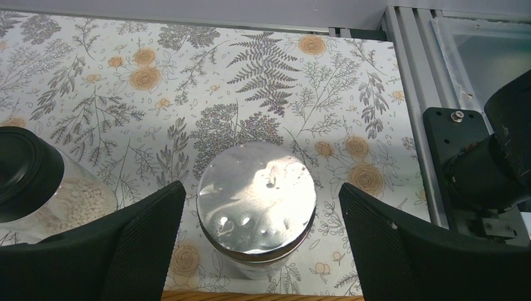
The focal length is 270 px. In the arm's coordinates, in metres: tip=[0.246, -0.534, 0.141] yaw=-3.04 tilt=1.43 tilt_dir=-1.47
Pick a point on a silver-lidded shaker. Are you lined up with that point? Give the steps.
Silver-lidded shaker: pixel (257, 197)
Spot straight below the gripper: (262, 187)
Offset right in the image ≈ -0.003 m
Offset up in the image ≈ -0.015 m
Image right, in the arm's axes = (cos(yaw), sin(yaw)) = (cos(-3.04), sin(-3.04)) = (-0.995, -0.101)
Image up, in the arm's axes = (-sin(yaw), cos(yaw)) = (0.101, -0.995)
Move = offset right * image right + offset up * image up = -0.003 * (-0.995, -0.101) + (-0.015) * (0.101, -0.995) = (0.001, 0.015) m
Goal = tip + move = (0.246, -0.534) + (0.001, 0.015) = (0.247, -0.519) m
Distance to move = sqrt(0.001^2 + 0.015^2) = 0.015 m
Lined up (within 0.02 m)? 0.015 < 0.02, so yes
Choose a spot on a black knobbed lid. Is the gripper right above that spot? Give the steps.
Black knobbed lid: pixel (32, 164)
Spot straight below the gripper: (262, 187)
Offset right in the image ≈ -0.151 m
Offset up in the image ≈ 0.023 m
Image right, in the arm's axes = (cos(yaw), sin(yaw)) = (cos(-3.04), sin(-3.04)) = (-0.995, -0.101)
Image up, in the arm's axes = (-sin(yaw), cos(yaw)) = (0.101, -0.995)
Move = offset right * image right + offset up * image up = -0.151 * (-0.995, -0.101) + 0.023 * (0.101, -0.995) = (0.153, -0.008) m
Goal = tip + move = (0.246, -0.534) + (0.153, -0.008) = (0.399, -0.542) m
Distance to move = sqrt(0.153^2 + (-0.008)^2) = 0.153 m
Lined up (within 0.02 m)? 0.153 >= 0.02, so no
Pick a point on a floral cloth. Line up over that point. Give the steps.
Floral cloth: pixel (143, 94)
Spot straight below the gripper: (262, 187)
Offset right in the image ≈ -0.151 m
Offset up in the image ≈ 0.181 m
Image right, in the arm's axes = (cos(yaw), sin(yaw)) = (cos(-3.04), sin(-3.04)) = (-0.995, -0.101)
Image up, in the arm's axes = (-sin(yaw), cos(yaw)) = (0.101, -0.995)
Move = offset right * image right + offset up * image up = -0.151 * (-0.995, -0.101) + 0.181 * (0.101, -0.995) = (0.169, -0.165) m
Goal = tip + move = (0.246, -0.534) + (0.169, -0.165) = (0.415, -0.699) m
Distance to move = sqrt(0.169^2 + (-0.165)^2) = 0.236 m
Lined up to begin with (within 0.02 m)? 0.236 >= 0.02, so no
